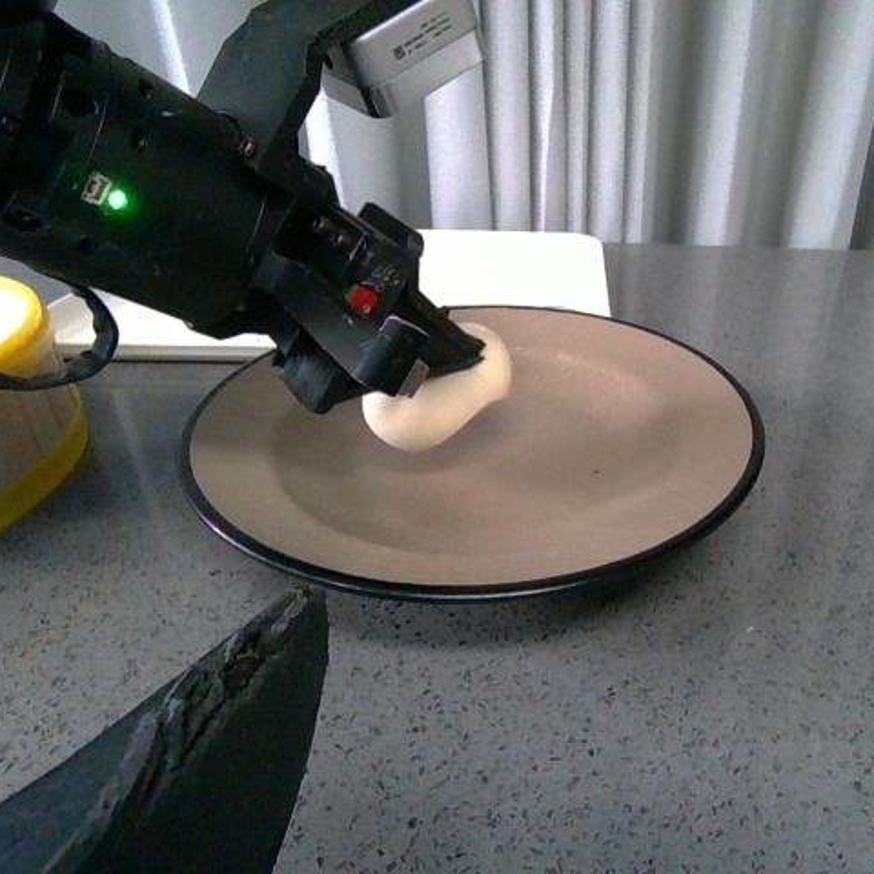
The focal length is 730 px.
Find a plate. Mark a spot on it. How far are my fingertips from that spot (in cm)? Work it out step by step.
Where the fingertips would meet: pixel (603, 608), depth ≈ 10.0 cm
Plate: pixel (621, 450), depth ≈ 31.0 cm
Forward = object depth - fingertip depth = 31.0 - 10.0 = 21.0 cm
Right of the fingertips ≈ 2.4 cm
Down from the fingertips ≈ -2.0 cm
Distance = √(forward² + right² + down²) = √(21.0² + 2.4² + (-2.0)²) = 21.2 cm
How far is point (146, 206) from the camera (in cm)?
18.9
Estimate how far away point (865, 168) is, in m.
0.67
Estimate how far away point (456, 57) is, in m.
0.22
